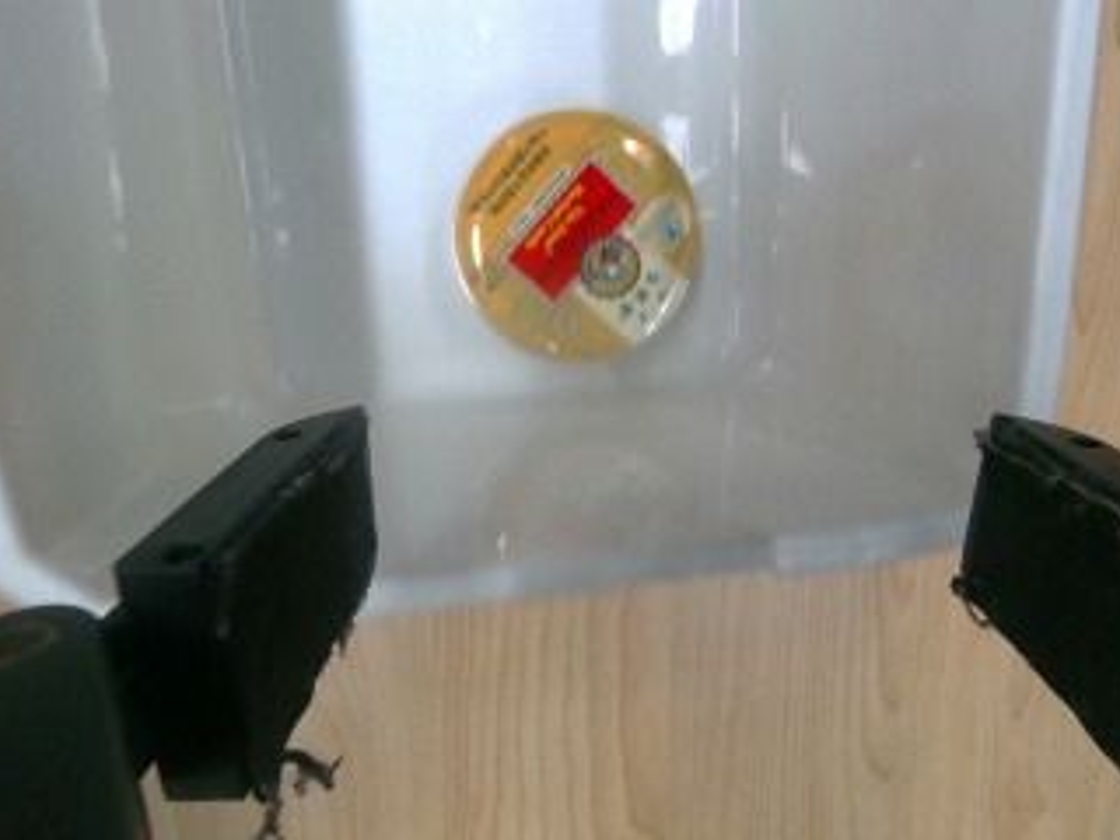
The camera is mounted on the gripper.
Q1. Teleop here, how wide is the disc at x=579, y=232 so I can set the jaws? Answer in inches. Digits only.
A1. 2.8

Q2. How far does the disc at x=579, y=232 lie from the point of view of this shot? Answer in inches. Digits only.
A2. 8.6

